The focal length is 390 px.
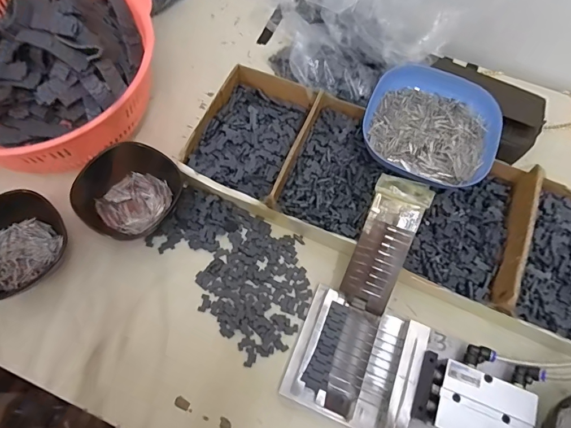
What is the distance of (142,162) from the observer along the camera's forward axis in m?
0.46

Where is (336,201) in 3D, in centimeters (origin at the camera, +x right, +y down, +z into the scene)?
(5.7, -1.4, 44.7)

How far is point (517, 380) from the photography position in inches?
15.11

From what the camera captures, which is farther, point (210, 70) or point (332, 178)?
point (210, 70)

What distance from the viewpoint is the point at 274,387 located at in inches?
15.33

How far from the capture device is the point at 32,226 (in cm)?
42.2

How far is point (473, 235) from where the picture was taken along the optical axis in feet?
1.44

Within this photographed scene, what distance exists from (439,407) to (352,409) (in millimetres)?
77

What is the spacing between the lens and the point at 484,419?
0.36 m

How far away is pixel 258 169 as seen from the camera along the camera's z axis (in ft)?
1.55

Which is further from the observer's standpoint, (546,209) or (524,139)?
(524,139)

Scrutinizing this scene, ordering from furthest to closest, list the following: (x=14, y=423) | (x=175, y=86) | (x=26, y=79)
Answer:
1. (x=14, y=423)
2. (x=175, y=86)
3. (x=26, y=79)

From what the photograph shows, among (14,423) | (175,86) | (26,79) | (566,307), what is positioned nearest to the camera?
(566,307)

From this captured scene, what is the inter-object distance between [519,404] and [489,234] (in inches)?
6.44

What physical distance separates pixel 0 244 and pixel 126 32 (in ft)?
0.92

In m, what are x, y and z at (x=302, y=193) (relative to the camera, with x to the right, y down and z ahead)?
(0.018, -0.022, 0.438)

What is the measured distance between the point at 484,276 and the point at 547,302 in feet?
0.21

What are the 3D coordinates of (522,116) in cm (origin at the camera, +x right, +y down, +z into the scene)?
(28.8, -12.0, 49.7)

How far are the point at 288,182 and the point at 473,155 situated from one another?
0.669 ft

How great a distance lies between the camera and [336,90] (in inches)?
19.91

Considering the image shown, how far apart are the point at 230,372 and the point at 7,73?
1.471 ft

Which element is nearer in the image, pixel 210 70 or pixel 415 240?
pixel 415 240

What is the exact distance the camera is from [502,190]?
1.527 feet
